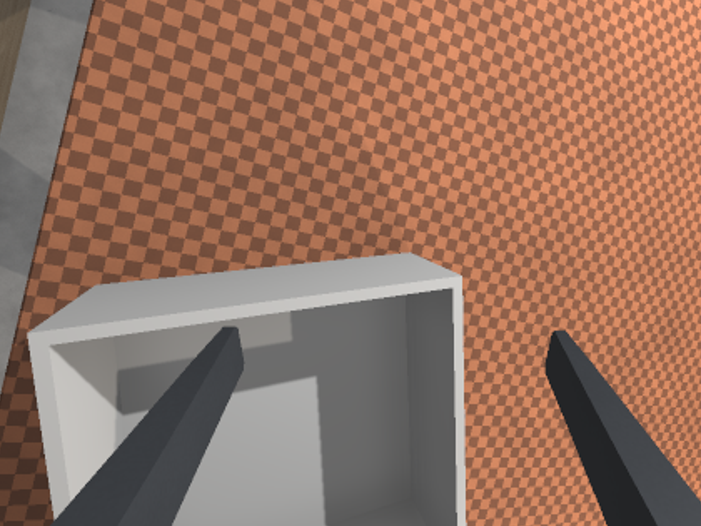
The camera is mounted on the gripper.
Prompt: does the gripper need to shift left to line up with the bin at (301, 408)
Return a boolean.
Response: True

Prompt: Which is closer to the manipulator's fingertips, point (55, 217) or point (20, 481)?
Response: Point (55, 217).

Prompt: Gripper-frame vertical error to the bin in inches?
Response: 7 inches down.

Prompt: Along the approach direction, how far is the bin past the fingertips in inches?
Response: 5 inches.

